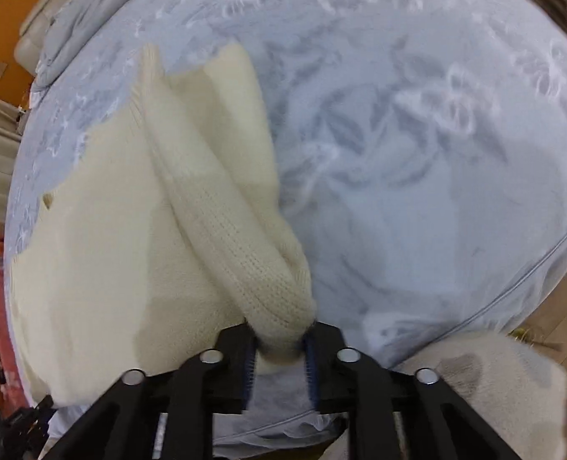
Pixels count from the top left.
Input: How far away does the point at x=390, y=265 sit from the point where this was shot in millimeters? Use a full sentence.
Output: From the lens, the point at x=390, y=265 is about 133 mm away.
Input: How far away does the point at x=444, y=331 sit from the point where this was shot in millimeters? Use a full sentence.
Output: From the lens, the point at x=444, y=331 is about 117 mm away.
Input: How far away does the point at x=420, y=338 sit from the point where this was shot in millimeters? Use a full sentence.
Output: From the lens, the point at x=420, y=338 is about 121 mm away.
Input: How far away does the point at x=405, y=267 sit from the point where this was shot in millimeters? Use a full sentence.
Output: From the lens, the point at x=405, y=267 is about 130 mm away.
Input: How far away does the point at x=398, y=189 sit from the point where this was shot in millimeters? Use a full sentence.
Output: From the lens, the point at x=398, y=189 is about 139 mm away.
